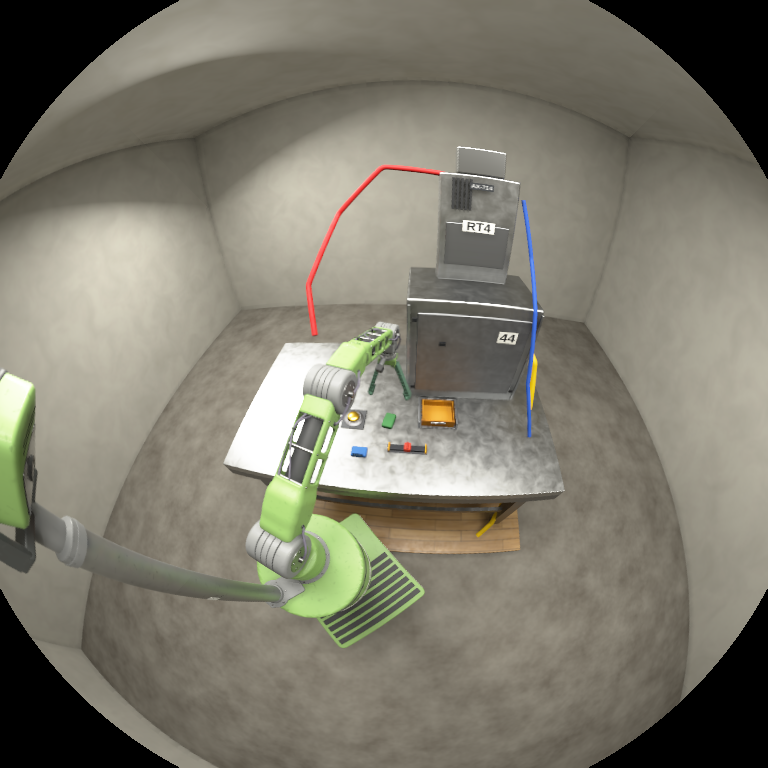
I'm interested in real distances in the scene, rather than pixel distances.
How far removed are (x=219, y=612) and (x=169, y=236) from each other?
405.7 centimetres

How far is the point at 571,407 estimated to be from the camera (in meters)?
2.298

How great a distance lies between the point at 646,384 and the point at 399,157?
13.139 feet

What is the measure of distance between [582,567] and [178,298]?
16.930 ft

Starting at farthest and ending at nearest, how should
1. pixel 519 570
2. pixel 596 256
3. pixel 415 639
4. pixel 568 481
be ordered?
pixel 596 256 > pixel 568 481 > pixel 519 570 > pixel 415 639

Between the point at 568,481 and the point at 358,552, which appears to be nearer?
the point at 358,552

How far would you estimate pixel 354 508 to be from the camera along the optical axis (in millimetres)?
1760

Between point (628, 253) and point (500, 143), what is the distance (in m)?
2.182

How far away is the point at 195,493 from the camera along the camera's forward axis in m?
1.818

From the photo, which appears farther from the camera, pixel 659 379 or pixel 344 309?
pixel 344 309

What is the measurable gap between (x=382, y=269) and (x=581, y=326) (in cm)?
331.1

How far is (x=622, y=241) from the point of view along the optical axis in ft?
7.011

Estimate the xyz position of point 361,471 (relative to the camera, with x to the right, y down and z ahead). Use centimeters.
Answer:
(-10.0, 39.0, 112.1)

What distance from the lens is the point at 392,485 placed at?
1.068 metres

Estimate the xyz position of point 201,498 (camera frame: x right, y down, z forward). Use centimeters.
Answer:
(-163.2, 102.4, 179.1)

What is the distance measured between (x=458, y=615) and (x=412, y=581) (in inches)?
26.34

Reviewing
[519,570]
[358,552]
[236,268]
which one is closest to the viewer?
[358,552]

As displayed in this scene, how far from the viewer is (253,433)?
1.278m

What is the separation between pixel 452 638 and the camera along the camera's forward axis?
3.517 ft

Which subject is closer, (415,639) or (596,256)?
(415,639)

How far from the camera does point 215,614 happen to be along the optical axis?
1107 mm

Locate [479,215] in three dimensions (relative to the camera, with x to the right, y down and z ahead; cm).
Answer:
(39.8, -70.3, 88.7)

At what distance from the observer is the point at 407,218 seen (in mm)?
2848
